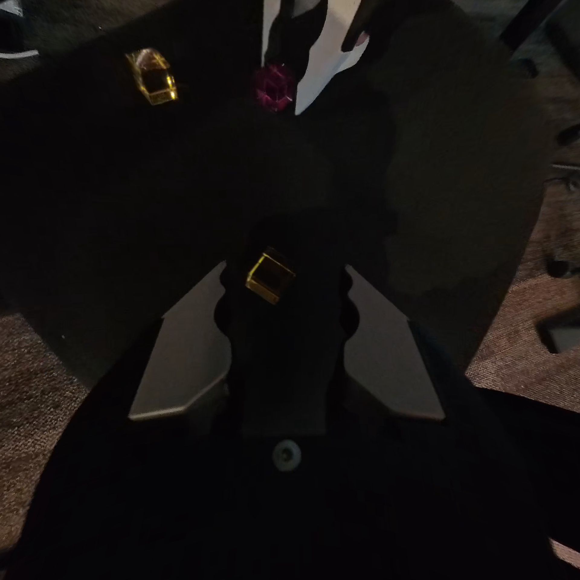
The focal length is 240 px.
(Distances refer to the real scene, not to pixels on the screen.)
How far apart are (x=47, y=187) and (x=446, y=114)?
360 millimetres

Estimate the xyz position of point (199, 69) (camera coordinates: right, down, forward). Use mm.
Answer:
(-83, -201, 222)

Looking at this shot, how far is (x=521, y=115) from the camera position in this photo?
0.908 ft

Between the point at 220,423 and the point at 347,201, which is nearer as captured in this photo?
the point at 220,423

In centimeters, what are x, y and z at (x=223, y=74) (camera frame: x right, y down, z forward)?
(-6.1, -19.9, 22.5)

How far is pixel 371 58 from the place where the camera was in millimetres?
253

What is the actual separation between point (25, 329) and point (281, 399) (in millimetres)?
667

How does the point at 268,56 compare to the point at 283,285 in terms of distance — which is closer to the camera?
the point at 283,285

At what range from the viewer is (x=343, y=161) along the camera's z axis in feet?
0.73

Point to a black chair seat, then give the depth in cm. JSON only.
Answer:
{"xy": [125, 188], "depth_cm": 17.6}

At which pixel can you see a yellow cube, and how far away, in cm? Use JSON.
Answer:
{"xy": [270, 276], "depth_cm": 16.6}

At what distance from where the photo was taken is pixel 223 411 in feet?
0.23

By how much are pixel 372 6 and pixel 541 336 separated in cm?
105.4

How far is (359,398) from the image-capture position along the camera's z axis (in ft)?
0.23

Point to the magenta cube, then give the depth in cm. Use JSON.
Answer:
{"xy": [274, 88], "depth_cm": 21.8}

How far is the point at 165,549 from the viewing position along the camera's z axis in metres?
0.04

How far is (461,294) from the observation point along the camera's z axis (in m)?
0.22

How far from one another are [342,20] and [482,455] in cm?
23.6

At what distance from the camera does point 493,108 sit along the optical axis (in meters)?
0.27

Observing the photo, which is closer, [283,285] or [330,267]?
[283,285]
